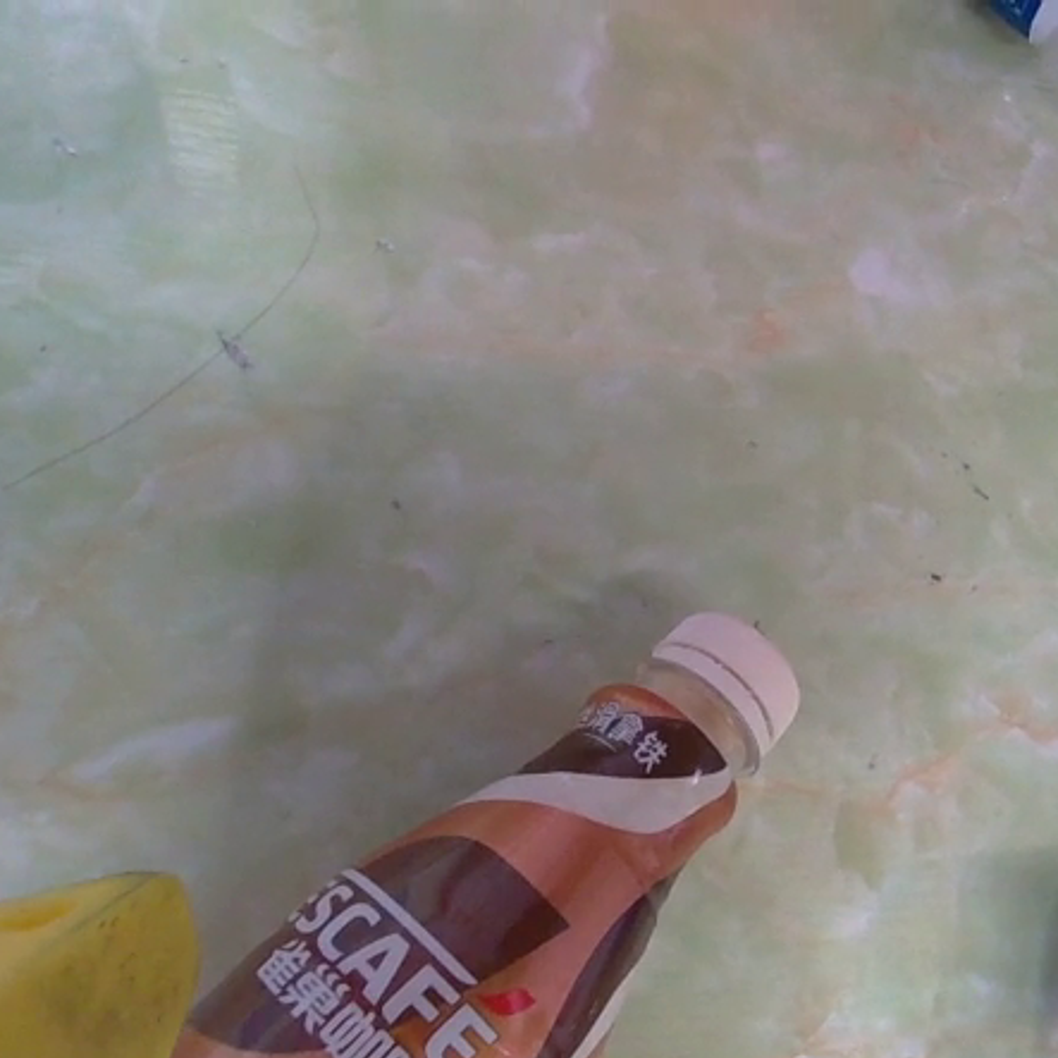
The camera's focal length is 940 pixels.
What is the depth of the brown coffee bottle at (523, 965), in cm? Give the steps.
True size ≈ 4.7 cm
Opposite edges: (401, 838), (601, 1047)
Size in the image = √((601 - 401)² + (1047 - 838)²) = 289 px
Distance = focal length × true size / size in the image = 940 × 4.7 / 289 = 15.3 cm
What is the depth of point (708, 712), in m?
0.184
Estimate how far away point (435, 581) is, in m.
0.210
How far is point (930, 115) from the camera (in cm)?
29.0
